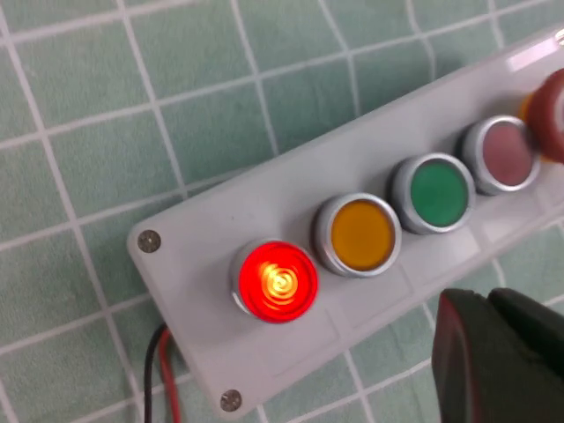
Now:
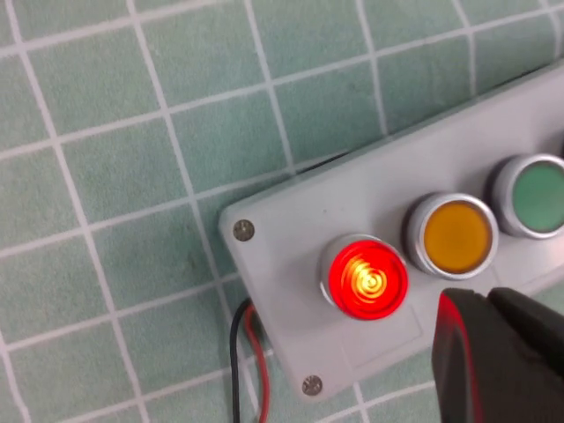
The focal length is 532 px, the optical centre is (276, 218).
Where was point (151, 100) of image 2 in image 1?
[27, 121]
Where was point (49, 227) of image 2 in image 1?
out of view
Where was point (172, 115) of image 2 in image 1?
[50, 137]
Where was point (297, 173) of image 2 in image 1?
[189, 194]
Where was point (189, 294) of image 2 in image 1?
[73, 327]
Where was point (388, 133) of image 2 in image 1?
[278, 152]
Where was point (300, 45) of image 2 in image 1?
[184, 66]
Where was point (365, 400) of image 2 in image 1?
out of view
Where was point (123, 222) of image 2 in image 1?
out of view
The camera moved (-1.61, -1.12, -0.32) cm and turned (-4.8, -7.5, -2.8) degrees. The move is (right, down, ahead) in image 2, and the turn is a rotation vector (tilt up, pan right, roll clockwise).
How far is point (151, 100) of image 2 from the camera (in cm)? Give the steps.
Match in image 1: (27, 121)
Lens distortion: small
Without the rotation = (27, 121) rotated by (4.8, 7.5, 2.8) degrees = (109, 70)
Shift in x = 109 - 151 = -42 px
Pixels from centre = 109 - 276 = -167 px
Depth = (focal length * move right - pixels from centre * move ahead) / shift = (532 * (-1.61) - (-167) * (-0.32)) / (-42) = (-856.52 - 53.44) / (-42) = -909.96 / (-42) = 21.7 cm
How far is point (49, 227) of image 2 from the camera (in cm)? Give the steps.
Match in image 1: out of view, so can't triangulate
Depth: about 22.3 cm
